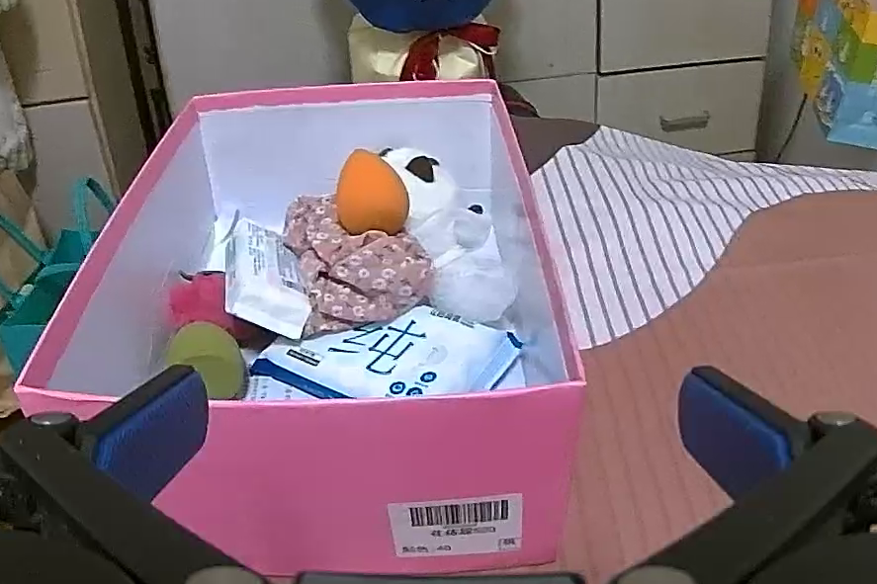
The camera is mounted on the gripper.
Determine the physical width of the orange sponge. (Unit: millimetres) about 37 millimetres
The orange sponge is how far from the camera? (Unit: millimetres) about 387 millimetres
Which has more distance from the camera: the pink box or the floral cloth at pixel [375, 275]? the floral cloth
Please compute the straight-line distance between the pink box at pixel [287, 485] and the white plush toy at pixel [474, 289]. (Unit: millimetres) about 163 millimetres
